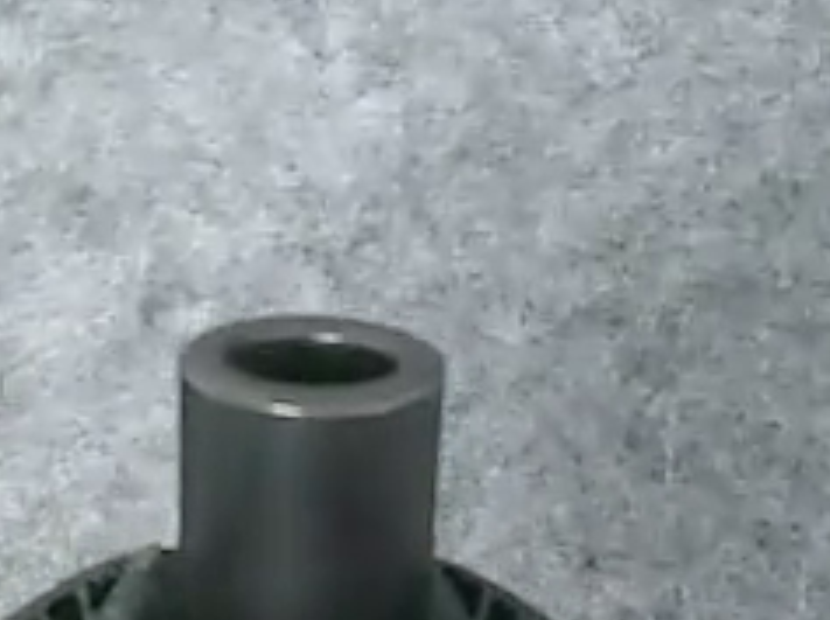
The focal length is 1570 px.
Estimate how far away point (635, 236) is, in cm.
24.6
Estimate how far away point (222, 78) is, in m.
0.273
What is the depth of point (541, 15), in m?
0.265
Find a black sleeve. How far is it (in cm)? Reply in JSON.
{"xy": [306, 516], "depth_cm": 11.1}
